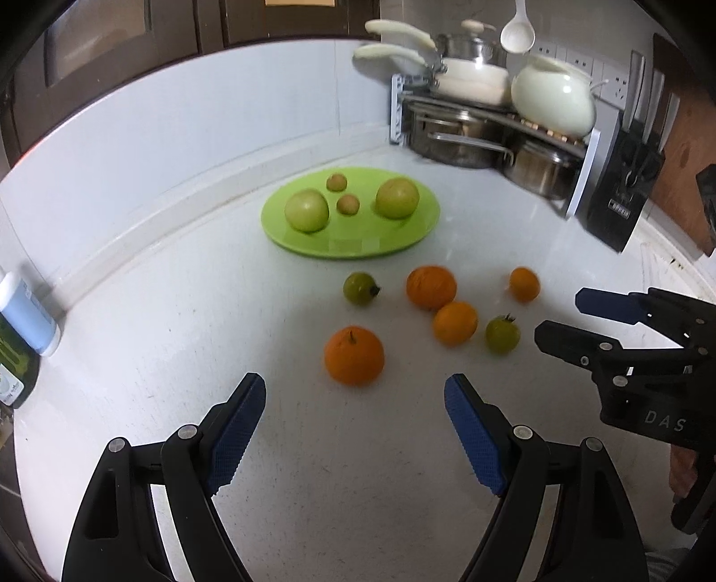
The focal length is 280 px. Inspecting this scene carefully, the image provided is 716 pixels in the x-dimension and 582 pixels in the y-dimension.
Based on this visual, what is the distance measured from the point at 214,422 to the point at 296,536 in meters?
0.12

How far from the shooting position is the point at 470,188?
1.317 ft

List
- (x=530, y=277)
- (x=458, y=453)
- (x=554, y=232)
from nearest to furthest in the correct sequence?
1. (x=458, y=453)
2. (x=530, y=277)
3. (x=554, y=232)

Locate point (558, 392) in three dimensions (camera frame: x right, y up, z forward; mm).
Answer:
(168, -73, 174)

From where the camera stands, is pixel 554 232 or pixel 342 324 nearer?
pixel 342 324

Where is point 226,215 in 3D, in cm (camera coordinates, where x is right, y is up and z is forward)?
(-19.1, 13.1, 36.5)

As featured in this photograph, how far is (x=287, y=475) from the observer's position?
0.15 meters

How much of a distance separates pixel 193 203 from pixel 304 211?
0.696ft

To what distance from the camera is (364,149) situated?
0.51 meters

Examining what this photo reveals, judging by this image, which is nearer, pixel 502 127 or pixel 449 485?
pixel 449 485

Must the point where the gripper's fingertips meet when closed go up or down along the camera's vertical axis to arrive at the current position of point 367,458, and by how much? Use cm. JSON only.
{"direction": "down", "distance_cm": 6.5}

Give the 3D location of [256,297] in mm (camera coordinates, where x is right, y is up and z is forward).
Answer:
(-94, 6, 253)

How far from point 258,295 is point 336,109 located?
1.317 ft

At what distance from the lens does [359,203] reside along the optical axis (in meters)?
0.32

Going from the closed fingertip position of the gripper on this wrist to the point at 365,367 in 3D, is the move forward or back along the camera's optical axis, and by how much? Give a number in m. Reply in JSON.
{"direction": "forward", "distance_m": 0.044}

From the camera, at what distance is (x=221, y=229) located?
1.112 feet

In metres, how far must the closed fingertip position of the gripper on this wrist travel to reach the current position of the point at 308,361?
0.09

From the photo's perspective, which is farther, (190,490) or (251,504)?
(251,504)

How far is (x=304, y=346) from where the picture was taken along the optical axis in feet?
0.71

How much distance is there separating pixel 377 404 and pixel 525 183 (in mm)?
474

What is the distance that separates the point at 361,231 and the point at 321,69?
0.33 metres

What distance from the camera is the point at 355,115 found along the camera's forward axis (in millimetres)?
460

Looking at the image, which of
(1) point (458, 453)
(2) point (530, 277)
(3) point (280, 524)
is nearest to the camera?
(3) point (280, 524)

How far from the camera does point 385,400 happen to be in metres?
0.18

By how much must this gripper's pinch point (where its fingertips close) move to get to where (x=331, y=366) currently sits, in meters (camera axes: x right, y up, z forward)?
(-0.015, -0.006, 0.046)

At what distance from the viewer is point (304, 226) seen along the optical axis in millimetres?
288

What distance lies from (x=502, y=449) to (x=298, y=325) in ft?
0.63
